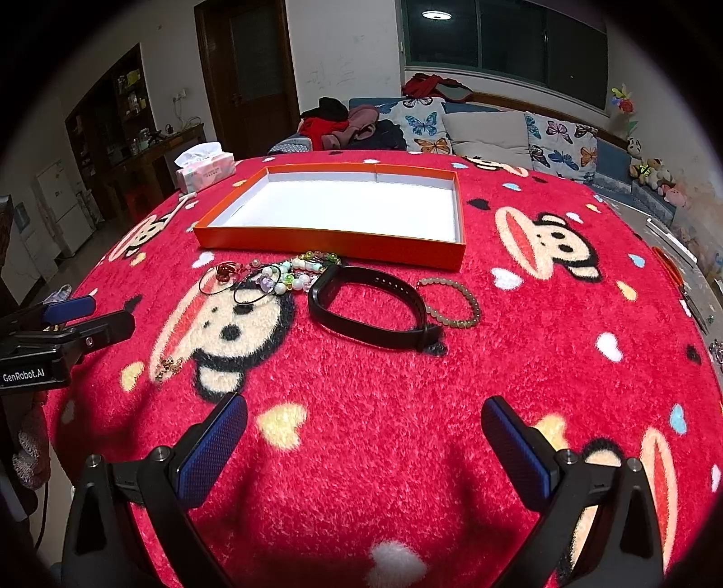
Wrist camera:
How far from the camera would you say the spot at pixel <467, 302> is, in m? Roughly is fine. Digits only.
0.22

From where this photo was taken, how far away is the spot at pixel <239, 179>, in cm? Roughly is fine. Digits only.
48

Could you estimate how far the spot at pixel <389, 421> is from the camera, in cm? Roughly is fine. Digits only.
15

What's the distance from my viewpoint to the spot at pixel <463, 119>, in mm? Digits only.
1361

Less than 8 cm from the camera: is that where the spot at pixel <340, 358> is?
No.

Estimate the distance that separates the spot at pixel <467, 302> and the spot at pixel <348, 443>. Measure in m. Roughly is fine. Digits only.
0.14

